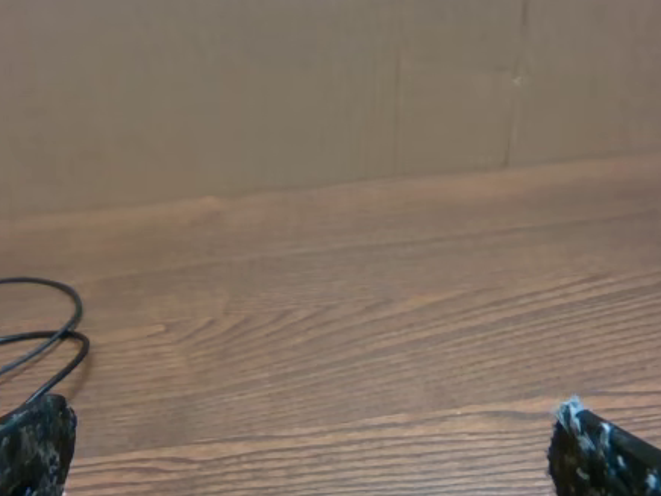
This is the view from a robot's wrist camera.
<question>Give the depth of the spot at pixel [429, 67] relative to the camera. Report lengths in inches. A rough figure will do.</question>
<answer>Looks like 23 inches.</answer>
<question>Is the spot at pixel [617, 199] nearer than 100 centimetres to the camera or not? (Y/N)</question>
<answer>Y</answer>
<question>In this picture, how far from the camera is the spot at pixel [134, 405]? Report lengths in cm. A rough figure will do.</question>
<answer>Close to 32 centimetres.</answer>
